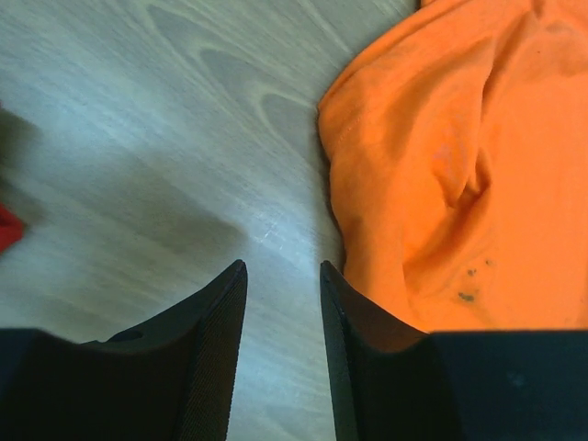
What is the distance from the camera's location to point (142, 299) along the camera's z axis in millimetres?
172

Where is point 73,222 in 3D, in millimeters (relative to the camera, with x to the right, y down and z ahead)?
(-98, -1, 156)

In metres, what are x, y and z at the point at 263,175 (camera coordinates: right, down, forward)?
(-0.017, -0.026, 0.190)

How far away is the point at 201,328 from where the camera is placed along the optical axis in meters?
0.082

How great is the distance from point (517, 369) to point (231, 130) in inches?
6.62

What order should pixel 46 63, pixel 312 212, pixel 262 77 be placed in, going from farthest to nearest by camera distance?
1. pixel 312 212
2. pixel 262 77
3. pixel 46 63

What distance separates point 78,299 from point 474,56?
0.251 metres

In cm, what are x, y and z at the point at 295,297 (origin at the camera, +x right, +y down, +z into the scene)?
(-0.1, 4.1, 20.7)

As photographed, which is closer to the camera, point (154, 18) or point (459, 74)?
point (154, 18)

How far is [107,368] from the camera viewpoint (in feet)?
0.147

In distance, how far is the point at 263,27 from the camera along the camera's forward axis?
0.589 ft

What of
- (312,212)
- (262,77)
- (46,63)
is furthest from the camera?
(312,212)

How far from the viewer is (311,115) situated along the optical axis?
0.197 m

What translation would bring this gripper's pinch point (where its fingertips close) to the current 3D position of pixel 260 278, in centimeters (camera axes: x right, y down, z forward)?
(-1.3, 1.1, 4.7)

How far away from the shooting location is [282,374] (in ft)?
0.688

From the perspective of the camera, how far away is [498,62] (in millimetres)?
241

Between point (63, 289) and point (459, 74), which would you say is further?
point (459, 74)

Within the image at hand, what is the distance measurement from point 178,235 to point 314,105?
10.0 centimetres

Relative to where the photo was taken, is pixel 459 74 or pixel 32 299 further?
pixel 459 74

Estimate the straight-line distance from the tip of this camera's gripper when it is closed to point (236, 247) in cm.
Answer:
4.7

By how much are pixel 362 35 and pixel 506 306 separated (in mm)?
234

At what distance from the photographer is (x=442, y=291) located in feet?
0.792

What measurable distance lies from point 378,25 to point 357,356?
8.04 inches

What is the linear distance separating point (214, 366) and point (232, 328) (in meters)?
0.024

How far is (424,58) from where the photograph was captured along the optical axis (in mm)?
205

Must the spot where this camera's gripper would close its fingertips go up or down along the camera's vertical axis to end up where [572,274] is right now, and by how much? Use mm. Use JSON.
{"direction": "down", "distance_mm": 26}

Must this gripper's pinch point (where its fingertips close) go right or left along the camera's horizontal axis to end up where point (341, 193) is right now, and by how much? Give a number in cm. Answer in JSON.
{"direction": "right", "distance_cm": 3.0}
